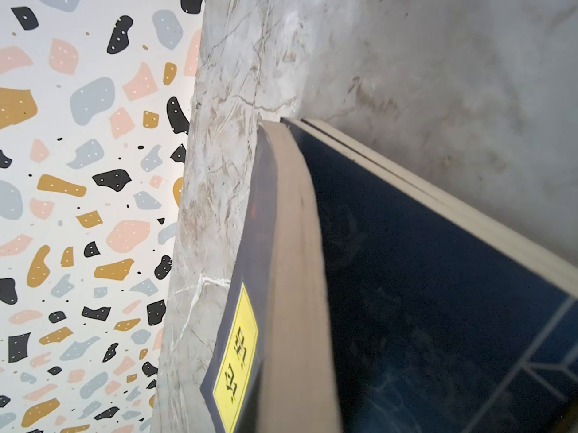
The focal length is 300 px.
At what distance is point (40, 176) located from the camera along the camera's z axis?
0.36m

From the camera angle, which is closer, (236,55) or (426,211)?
(426,211)

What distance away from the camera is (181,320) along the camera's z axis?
0.44m

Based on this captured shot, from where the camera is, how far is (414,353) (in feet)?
0.31

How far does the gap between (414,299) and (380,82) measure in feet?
0.33

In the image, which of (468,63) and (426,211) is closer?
(426,211)

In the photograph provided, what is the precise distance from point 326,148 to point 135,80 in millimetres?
340

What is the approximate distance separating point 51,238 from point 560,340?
1.663ft

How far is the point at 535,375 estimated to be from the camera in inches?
2.80

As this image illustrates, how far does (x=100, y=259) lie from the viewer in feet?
1.50

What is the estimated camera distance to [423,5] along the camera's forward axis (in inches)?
4.91

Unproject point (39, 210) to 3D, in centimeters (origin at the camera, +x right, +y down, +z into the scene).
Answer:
(-31.6, -0.8, 37.8)

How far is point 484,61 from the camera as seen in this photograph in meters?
0.11

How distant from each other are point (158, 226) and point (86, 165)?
13.6cm

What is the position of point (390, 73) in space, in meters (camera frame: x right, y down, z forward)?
(0.049, -0.064, 0.140)

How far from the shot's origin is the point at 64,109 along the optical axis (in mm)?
337
